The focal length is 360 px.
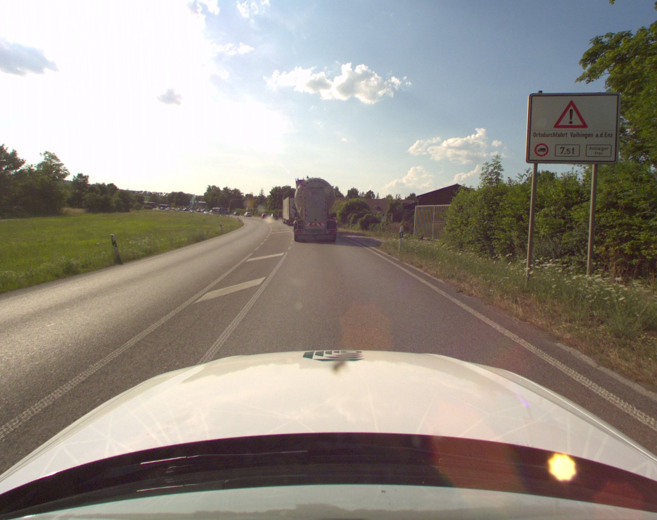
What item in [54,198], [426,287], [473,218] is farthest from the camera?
[54,198]

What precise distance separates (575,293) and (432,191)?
57.0m

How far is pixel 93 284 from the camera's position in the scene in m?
8.82

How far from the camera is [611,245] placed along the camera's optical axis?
8.18m

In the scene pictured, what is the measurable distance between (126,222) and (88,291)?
57.2 meters

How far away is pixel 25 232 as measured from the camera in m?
34.5

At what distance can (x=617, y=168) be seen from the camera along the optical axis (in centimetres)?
798

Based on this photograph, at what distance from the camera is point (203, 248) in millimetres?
17970

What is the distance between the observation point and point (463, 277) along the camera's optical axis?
8.40m

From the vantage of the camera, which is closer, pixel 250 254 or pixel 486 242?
pixel 486 242

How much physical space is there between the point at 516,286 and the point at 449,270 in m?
2.78

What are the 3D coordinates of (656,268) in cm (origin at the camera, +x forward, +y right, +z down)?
(739, 663, 14)

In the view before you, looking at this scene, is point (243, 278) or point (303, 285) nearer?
point (303, 285)

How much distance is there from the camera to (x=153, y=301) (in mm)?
6787

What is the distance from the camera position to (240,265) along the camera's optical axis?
1146 centimetres

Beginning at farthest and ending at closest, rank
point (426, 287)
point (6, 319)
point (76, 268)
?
point (76, 268) → point (426, 287) → point (6, 319)

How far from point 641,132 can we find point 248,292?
7.54 meters

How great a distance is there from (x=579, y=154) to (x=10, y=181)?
90898 millimetres

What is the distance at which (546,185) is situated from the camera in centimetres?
1110

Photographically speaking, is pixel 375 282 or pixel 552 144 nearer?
pixel 552 144

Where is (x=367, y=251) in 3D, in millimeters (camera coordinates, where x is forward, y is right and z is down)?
(15630, 1690, -410)

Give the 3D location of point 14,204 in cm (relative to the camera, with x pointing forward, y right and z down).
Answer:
(7029, -6212, -1095)

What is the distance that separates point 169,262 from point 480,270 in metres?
10.2
